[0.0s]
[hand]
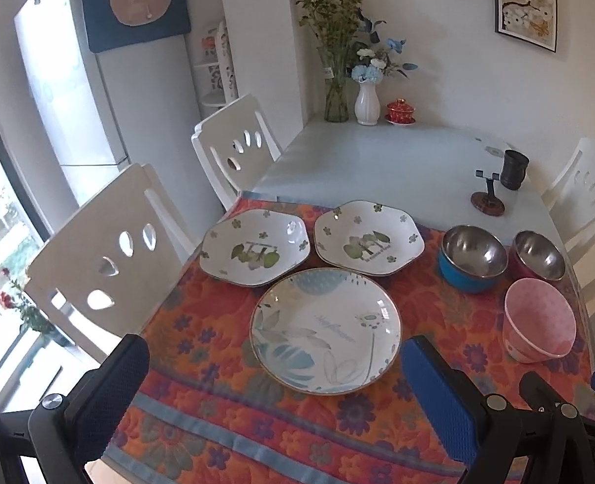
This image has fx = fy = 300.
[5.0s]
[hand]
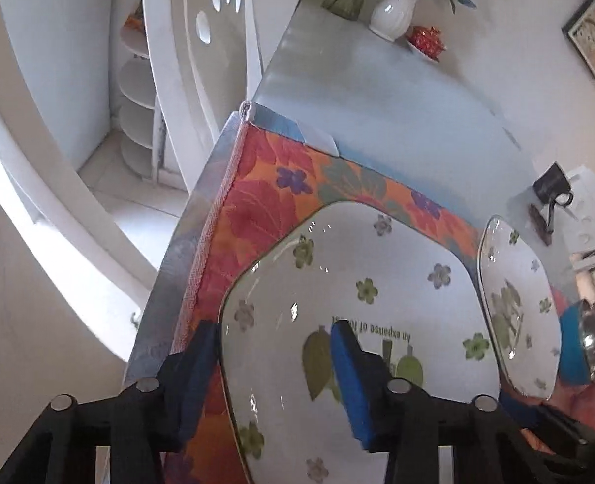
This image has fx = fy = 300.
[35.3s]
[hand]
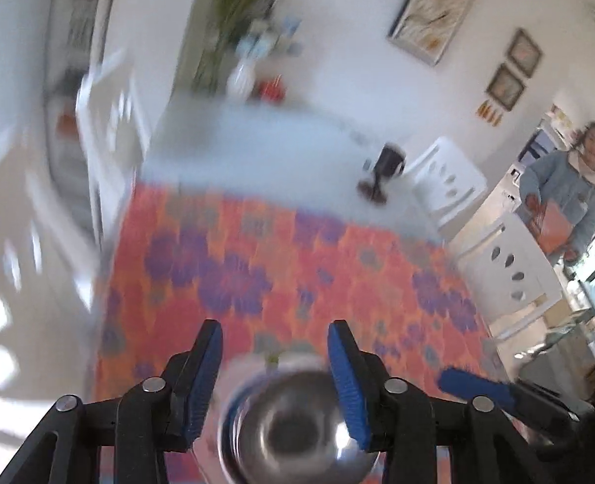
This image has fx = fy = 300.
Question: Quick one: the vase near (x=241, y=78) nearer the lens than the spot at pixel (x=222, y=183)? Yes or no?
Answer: No.

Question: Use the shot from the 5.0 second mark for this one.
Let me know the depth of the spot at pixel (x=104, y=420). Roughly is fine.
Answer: ~0.06 m.

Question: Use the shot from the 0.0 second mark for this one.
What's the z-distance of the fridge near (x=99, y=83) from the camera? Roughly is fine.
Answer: ~0.73 m.

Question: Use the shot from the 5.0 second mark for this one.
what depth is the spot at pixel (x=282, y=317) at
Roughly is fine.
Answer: ~0.14 m.

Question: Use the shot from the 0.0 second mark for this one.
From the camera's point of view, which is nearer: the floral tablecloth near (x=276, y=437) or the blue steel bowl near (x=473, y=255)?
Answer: The floral tablecloth.

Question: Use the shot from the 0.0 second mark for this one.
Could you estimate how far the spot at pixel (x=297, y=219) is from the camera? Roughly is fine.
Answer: ~0.54 m.

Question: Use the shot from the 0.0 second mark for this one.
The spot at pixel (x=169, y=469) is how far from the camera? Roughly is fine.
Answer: ~0.26 m.

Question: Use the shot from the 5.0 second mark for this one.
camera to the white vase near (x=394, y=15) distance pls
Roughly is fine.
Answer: ~0.53 m.

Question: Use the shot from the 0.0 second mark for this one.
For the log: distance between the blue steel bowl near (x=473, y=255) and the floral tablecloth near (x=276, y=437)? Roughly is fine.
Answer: ~0.40 m.

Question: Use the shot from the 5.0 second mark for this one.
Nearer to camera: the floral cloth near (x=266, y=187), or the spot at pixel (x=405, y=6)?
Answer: The floral cloth near (x=266, y=187).

